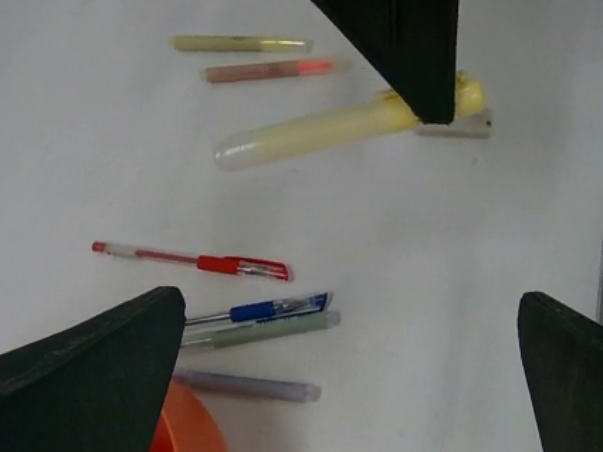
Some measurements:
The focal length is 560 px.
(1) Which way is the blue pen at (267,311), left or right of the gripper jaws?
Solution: left
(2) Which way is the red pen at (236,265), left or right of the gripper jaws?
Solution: left
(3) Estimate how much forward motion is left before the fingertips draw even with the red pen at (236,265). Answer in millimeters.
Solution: 144
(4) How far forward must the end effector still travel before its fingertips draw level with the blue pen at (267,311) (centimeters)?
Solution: 11.2
